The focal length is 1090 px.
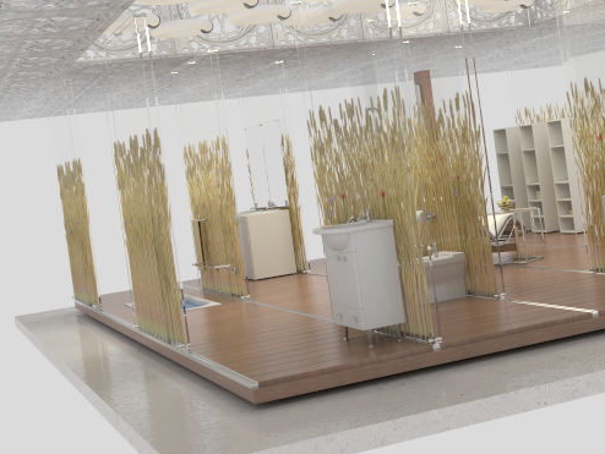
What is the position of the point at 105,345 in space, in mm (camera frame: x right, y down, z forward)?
(-1868, 1129, 10589)

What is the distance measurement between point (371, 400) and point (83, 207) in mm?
6728

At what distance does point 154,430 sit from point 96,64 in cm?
709

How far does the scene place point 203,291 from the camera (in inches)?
504

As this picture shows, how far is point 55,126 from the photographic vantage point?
13504 millimetres

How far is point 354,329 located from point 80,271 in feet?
18.9

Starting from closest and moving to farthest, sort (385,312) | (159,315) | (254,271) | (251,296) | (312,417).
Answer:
(312,417), (385,312), (159,315), (251,296), (254,271)

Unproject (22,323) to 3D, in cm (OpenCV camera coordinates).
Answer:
(-342, 118, 1366)

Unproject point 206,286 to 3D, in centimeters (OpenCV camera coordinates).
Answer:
(-110, 69, 1268)

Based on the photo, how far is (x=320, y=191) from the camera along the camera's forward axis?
864 centimetres

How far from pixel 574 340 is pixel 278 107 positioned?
659cm

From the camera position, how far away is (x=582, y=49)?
923cm

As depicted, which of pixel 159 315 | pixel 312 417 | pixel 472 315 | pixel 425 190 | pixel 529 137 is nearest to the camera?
pixel 312 417

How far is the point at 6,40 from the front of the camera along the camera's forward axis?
10.2m

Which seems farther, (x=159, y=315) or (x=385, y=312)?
(x=159, y=315)

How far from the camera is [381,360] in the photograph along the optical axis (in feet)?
22.9

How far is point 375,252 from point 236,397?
1.32 m

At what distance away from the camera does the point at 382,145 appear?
24.1 ft

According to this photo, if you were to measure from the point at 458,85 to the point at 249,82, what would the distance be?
581 centimetres

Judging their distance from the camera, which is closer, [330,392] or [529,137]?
[330,392]

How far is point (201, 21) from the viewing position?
12.3 m

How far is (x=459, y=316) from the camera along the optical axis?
8183 mm

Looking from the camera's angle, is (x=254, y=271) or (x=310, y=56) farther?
(x=254, y=271)
